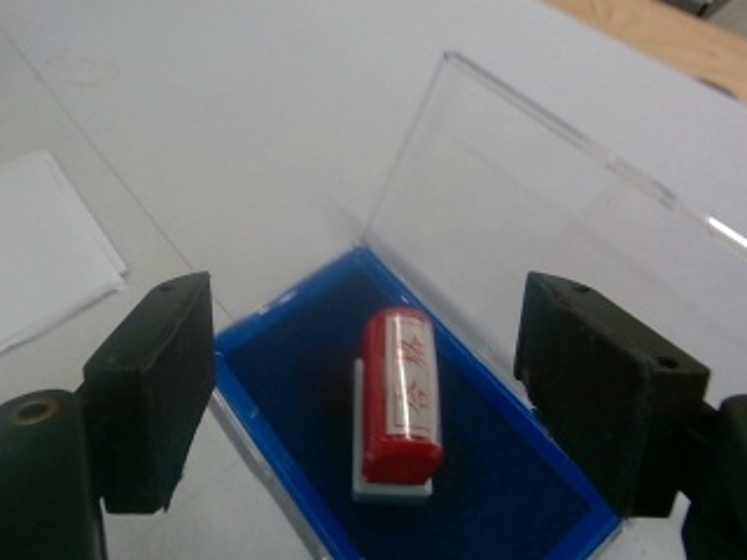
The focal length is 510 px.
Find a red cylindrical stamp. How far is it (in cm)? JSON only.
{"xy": [402, 444], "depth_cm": 12.0}
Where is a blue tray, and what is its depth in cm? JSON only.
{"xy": [517, 507], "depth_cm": 16.0}
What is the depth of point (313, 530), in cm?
15.9
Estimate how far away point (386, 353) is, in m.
0.132
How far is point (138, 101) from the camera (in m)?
0.296
